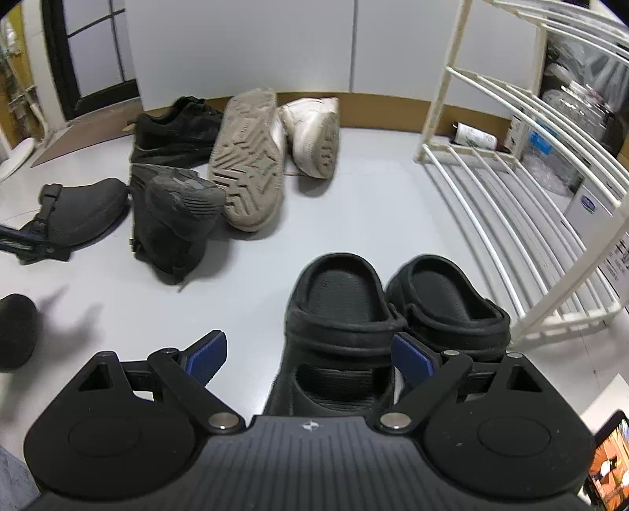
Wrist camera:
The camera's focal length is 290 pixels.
Operator: Which object lies further away from the lens, point (331, 216) or point (232, 276)?
Robot: point (331, 216)
Operator: How far off is point (155, 182) from whoever took this picture? Give it in cm. Spell it out.
Robot: twenty-nine centimetres
Operator: how far away is point (155, 182) from point (151, 268)
Give it in cm. Spell it out.
Robot: thirteen centimetres
